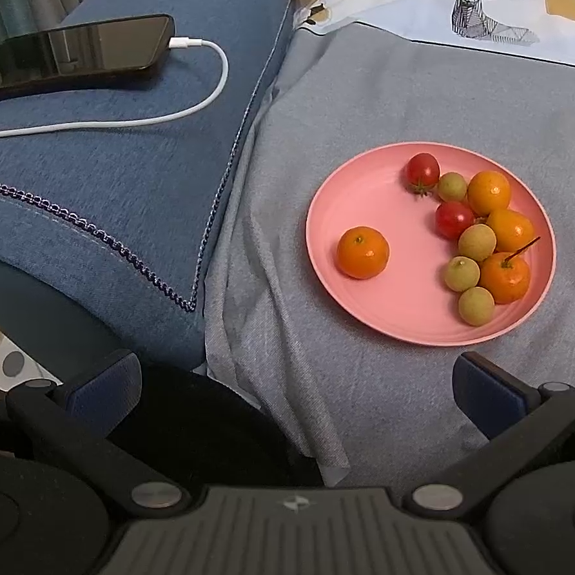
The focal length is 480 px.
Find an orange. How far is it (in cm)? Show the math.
Position in the image: (361, 246)
Edges: (336, 252), (389, 252)
Size in the image = 389 - 336 = 53 px
True size: about 3.9 cm
Distance = focal length * true size / size in the image = 480 * 3.9 / 53 = 35.3 cm
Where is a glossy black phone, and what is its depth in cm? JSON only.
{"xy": [103, 54], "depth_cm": 29.4}
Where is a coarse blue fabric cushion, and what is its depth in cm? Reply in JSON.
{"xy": [110, 217], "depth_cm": 25.4}
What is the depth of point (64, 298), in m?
0.228
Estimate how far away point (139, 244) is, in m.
0.266
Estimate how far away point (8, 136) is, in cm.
25.9
